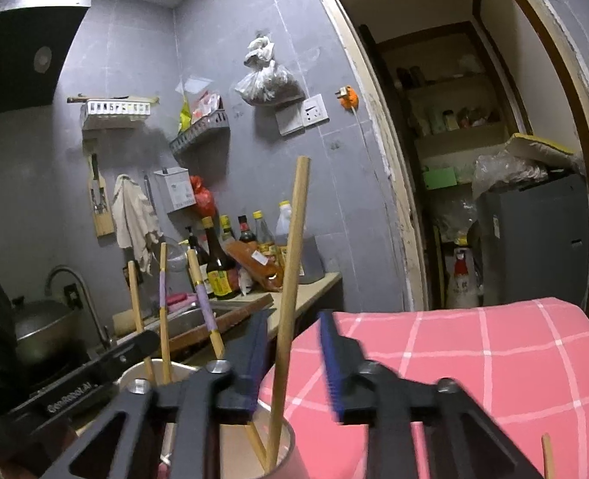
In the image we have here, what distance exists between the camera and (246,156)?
2.980ft

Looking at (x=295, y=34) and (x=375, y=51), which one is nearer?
(x=295, y=34)

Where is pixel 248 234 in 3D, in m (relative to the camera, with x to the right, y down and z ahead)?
(-0.161, -0.019, 0.922)

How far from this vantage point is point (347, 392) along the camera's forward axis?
2.49 inches

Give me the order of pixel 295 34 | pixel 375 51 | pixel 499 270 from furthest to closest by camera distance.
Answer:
pixel 375 51
pixel 499 270
pixel 295 34

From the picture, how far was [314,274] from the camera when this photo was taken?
2.551 feet

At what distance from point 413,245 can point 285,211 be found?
389mm

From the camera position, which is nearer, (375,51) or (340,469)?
(340,469)

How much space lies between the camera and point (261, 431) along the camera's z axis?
13.4cm

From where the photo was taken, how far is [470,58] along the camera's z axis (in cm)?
125.4

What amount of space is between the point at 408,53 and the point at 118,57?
1.930 m

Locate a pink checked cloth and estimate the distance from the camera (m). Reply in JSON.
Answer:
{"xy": [485, 374], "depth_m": 0.206}

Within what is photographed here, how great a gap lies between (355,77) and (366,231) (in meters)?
0.460

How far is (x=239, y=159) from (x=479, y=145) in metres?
1.688

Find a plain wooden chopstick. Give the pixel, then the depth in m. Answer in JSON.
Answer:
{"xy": [290, 301], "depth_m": 0.129}

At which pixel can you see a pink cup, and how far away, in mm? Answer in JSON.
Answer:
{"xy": [275, 473], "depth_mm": 80}

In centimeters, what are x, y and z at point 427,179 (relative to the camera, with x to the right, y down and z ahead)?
(91.2, -41.8, 161.3)

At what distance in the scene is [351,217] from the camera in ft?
2.500

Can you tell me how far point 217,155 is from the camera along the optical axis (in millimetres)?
978

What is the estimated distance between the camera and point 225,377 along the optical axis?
7.2cm
